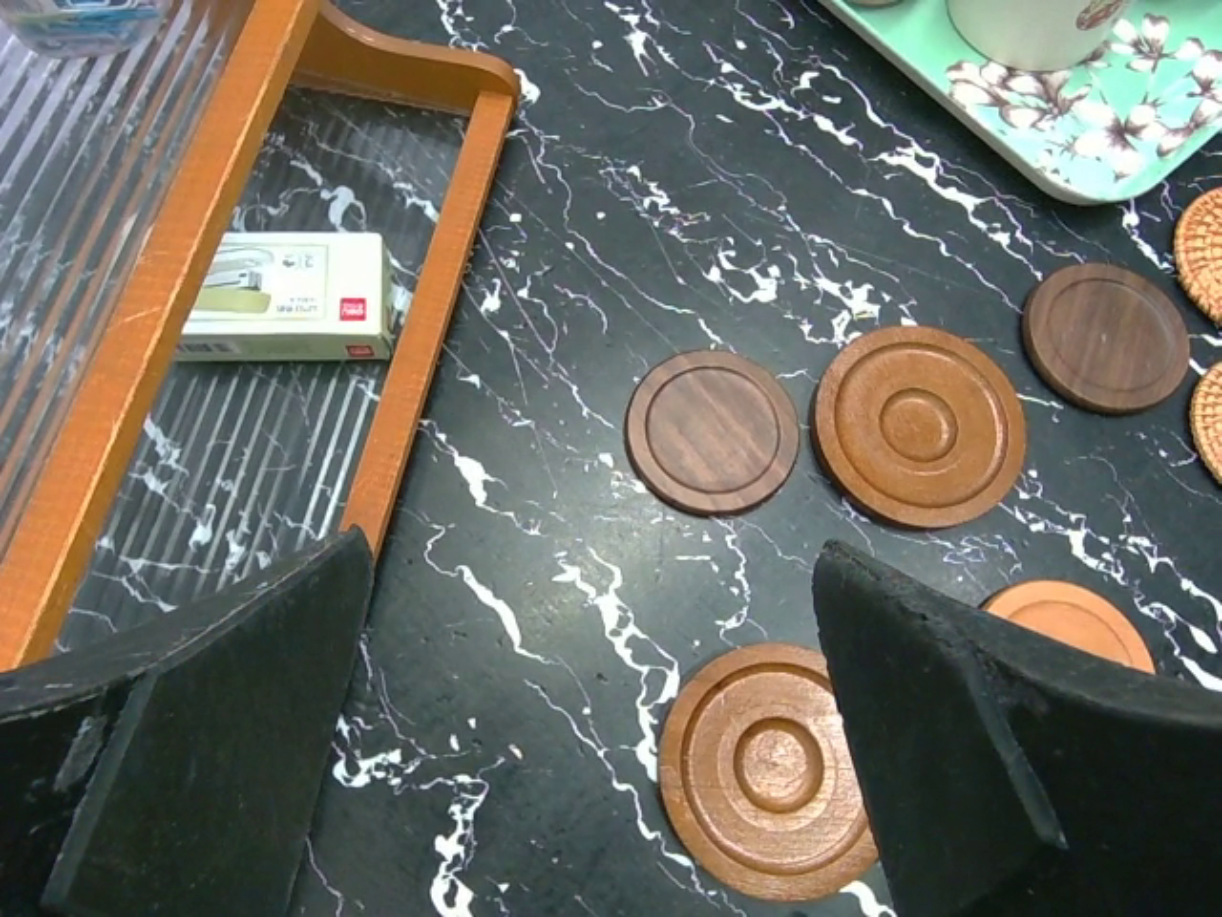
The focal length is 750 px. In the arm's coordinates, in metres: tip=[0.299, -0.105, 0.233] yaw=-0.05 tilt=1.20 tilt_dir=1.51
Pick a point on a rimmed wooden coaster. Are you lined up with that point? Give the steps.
Rimmed wooden coaster: pixel (711, 428)
Spot straight below the gripper: (577, 652)
Offset right in the image ≈ 0.066 m
Offset up in the image ≈ 0.112 m
Image right, in the arm's axes = (cos(yaw), sin(yaw)) = (cos(-0.05), sin(-0.05)) = (0.999, -0.050)
Image up, in the arm's axes = (-sin(yaw), cos(yaw)) = (0.050, 0.999)
Move = offset right × image right + offset up × image up = 0.066 × (0.999, -0.050) + 0.112 × (0.050, 0.999) = (0.072, 0.109) m
New position = tip + move = (0.299, -0.105) + (0.072, 0.109) = (0.371, 0.004) m
Distance to move = √(0.072² + 0.109²) = 0.131 m
Lined up (within 0.02 m)? 0.131 ≥ 0.02, so no
